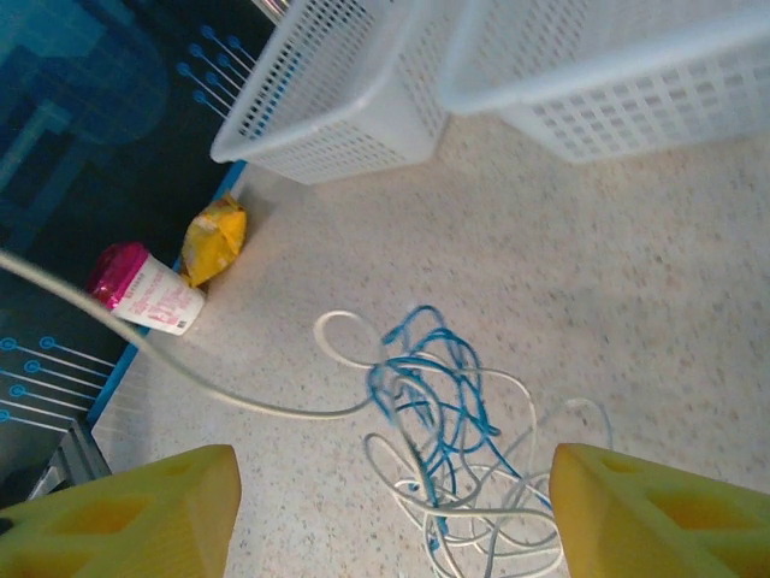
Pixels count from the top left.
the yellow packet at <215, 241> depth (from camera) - 56.3 cm
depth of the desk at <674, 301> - 23.6 cm
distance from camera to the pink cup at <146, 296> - 52.9 cm
